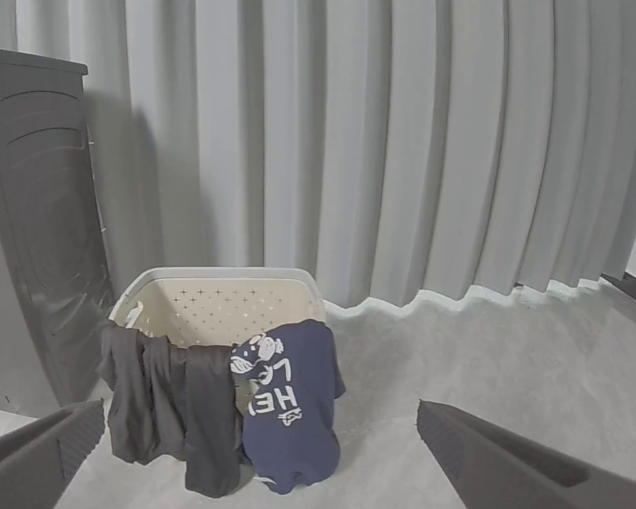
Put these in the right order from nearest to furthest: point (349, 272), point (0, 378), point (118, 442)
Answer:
point (118, 442), point (0, 378), point (349, 272)

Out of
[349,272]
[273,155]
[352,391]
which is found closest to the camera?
[352,391]

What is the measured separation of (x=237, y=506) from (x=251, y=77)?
3.485ft

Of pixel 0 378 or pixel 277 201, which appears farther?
pixel 277 201

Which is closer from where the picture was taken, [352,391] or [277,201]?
[352,391]

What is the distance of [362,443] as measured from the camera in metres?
0.744

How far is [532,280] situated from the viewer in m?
1.368

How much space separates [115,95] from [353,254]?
922 mm

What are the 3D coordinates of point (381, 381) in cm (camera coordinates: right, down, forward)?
(18.4, 35.5, 94.1)

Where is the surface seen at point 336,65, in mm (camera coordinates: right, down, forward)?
(70, -564, 947)

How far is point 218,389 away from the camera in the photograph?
0.509 metres

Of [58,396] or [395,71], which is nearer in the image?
[58,396]

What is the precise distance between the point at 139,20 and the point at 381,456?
1317 mm

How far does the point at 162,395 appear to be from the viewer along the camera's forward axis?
50.2 cm

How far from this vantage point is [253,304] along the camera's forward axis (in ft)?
2.549

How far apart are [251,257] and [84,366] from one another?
61.2cm

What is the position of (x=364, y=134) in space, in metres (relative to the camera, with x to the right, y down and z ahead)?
(0.148, -0.359, 1.003)

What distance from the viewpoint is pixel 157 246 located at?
3.415ft

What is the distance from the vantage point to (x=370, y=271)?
1.234 metres

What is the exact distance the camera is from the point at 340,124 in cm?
101.2

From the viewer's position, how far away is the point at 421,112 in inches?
39.61

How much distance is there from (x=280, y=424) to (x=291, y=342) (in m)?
0.144

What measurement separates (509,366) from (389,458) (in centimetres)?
53.2
